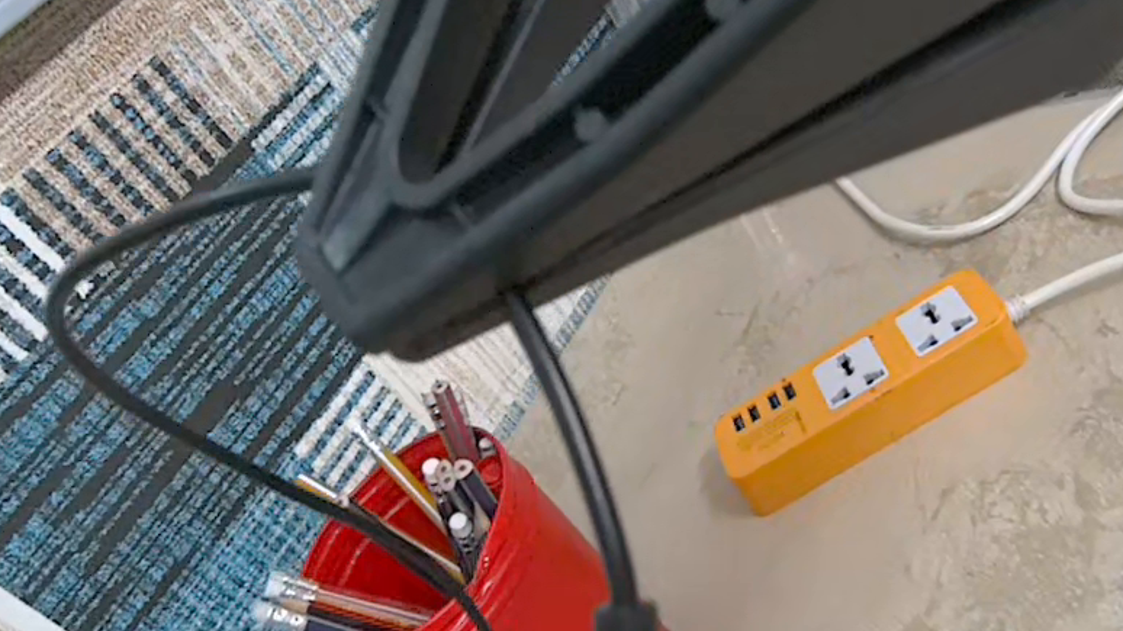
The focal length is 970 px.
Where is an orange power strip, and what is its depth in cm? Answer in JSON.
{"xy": [945, 343], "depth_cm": 48.2}
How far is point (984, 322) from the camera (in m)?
0.476
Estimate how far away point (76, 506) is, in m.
0.515
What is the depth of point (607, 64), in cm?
8.4
